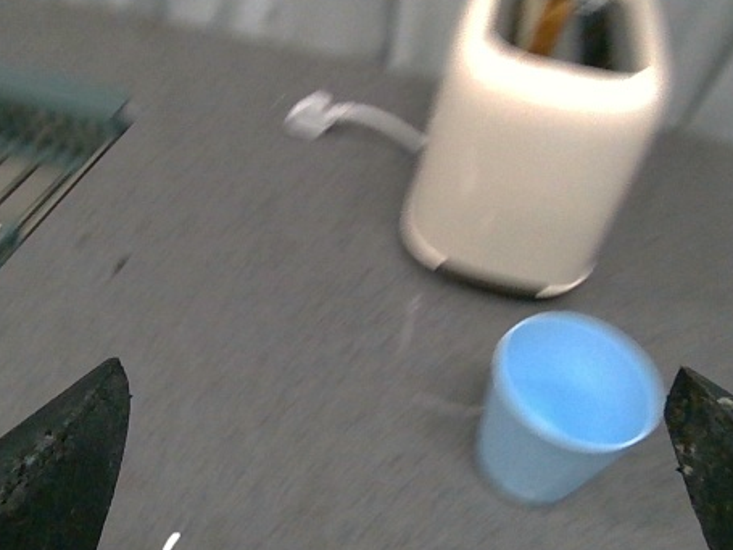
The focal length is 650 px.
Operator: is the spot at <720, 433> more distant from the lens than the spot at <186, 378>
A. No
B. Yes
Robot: A
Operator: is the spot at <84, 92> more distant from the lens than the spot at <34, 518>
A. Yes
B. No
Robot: A
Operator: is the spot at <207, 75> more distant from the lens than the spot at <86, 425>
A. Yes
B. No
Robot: A
